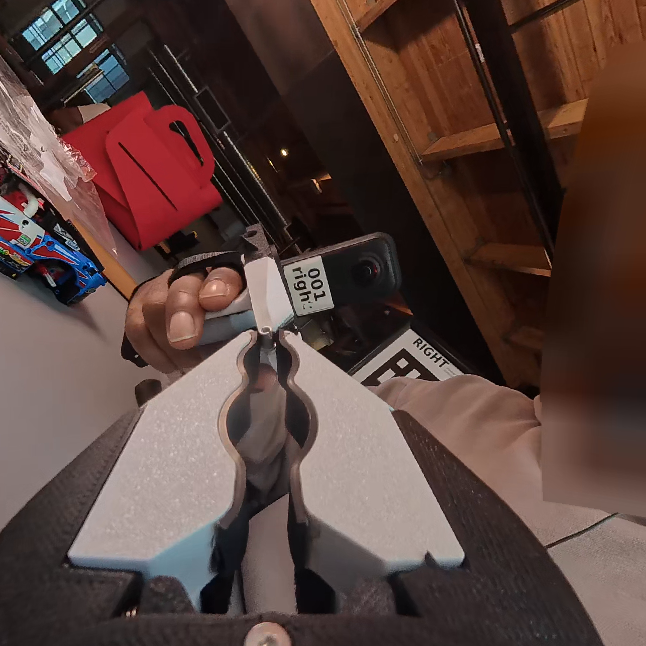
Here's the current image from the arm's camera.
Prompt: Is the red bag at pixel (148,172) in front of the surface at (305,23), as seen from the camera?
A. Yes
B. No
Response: A

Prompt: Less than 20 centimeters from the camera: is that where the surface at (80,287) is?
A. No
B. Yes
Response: A

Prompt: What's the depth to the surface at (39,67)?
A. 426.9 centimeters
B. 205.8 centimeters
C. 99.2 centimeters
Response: A

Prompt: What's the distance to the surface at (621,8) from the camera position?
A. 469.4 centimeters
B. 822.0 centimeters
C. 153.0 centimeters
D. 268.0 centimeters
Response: D

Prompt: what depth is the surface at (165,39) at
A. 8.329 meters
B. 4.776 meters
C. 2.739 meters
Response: B

